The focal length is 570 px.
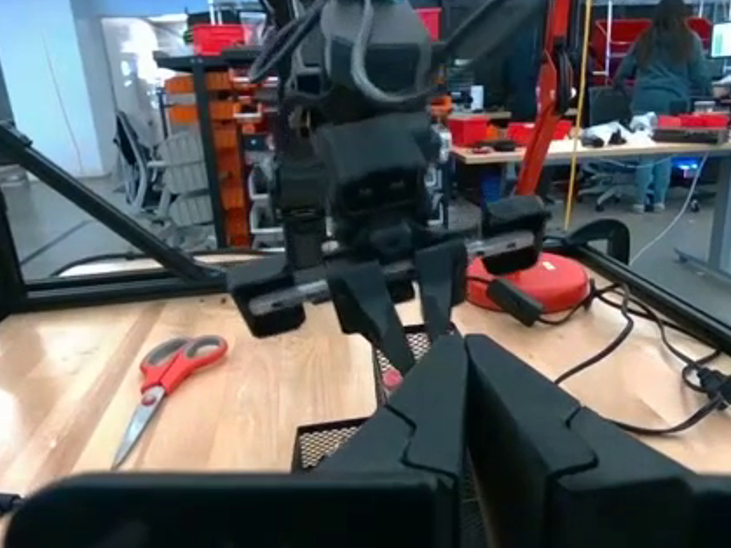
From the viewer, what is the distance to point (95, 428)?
0.465 m

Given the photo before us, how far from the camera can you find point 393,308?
0.306 meters

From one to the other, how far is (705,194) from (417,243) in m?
4.581

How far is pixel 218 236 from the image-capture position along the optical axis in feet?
8.846

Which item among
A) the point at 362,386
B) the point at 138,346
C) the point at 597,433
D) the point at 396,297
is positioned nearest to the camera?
the point at 597,433

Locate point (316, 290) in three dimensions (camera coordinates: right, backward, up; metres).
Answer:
(-0.027, -0.319, -0.009)

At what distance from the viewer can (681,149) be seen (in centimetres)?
241.2

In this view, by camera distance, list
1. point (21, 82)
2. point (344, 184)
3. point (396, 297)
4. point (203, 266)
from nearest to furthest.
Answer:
point (344, 184) < point (396, 297) < point (203, 266) < point (21, 82)

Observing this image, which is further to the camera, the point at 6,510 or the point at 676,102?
the point at 676,102

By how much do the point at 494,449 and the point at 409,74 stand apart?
272 mm

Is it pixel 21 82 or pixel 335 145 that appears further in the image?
pixel 21 82

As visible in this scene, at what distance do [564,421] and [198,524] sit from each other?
0.152 ft

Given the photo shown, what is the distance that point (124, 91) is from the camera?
181.35 inches

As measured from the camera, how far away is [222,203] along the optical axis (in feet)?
8.749

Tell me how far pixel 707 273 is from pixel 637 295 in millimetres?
2901

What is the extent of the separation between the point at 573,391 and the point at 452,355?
16.28 inches

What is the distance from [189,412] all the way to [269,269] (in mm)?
218

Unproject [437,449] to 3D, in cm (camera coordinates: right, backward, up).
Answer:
(0.8, -6.3, -2.0)

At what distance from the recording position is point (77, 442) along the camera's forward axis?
44.6 centimetres

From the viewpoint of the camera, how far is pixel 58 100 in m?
4.536

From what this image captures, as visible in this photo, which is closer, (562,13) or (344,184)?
(344,184)

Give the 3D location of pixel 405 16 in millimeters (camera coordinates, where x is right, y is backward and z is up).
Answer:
(24, -323, 150)

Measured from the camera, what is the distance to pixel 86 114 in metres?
4.575
